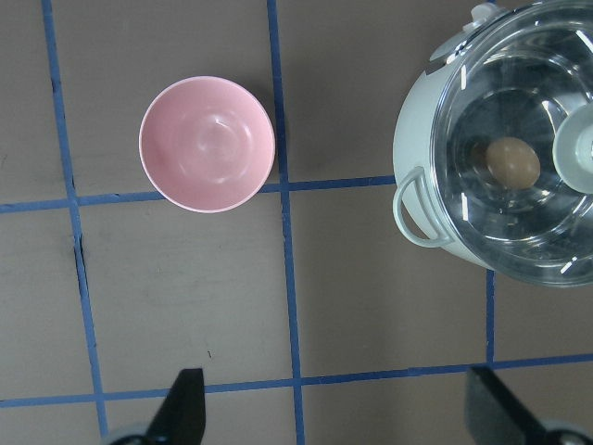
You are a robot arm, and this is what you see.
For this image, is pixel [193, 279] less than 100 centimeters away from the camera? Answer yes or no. Yes.
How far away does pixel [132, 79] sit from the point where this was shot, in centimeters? About 46.7 centimeters from the camera.
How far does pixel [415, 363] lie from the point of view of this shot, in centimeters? Depth: 52.5 centimeters.
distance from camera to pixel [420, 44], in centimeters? Maybe 47.2 centimeters.
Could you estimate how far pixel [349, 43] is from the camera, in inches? I'd say 18.5 inches.
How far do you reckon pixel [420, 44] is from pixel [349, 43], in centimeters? Straight line: 7.8 centimeters.
